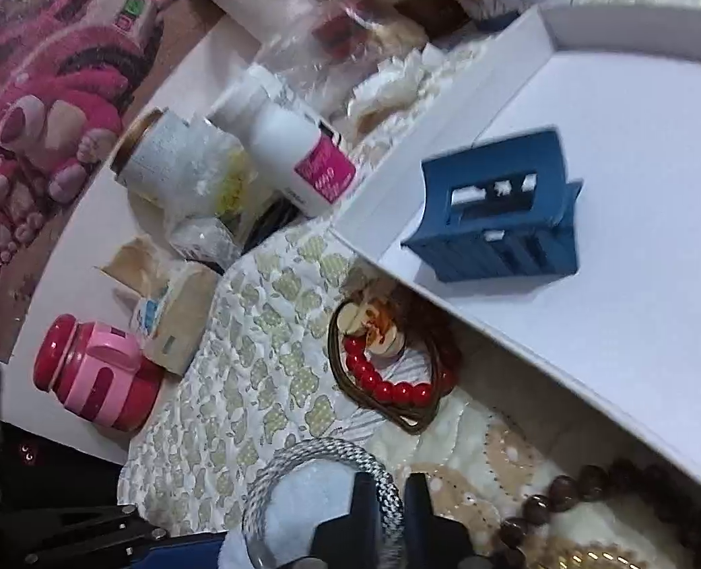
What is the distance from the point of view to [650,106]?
150mm

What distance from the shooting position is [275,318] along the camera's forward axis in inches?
10.15

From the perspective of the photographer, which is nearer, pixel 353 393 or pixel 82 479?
pixel 353 393

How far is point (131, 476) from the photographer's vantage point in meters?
0.311

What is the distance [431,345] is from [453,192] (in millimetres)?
66

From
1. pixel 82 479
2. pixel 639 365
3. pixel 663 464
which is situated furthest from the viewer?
pixel 82 479

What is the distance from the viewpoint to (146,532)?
139mm

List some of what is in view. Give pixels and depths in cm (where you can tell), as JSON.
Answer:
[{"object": "brown bead bracelet", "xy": [598, 483]}, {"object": "plush roll", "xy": [295, 510], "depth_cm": 12.5}, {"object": "tray wall", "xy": [545, 349]}, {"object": "red bracelet", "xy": [390, 376]}]

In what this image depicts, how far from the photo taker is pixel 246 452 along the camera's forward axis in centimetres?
21.1

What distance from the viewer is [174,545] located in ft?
0.436

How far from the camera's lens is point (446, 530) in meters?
0.083

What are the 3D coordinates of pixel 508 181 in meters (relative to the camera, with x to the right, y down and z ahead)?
(0.061, -0.043, 0.153)

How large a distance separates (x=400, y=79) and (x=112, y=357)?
1.089 feet

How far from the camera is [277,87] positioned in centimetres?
28.6

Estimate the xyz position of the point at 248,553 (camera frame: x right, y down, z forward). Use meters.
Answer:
(-0.038, 0.092, 0.121)

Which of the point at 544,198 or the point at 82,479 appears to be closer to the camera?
the point at 544,198

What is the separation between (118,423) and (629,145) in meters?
0.444

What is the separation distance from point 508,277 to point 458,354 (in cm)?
3.7
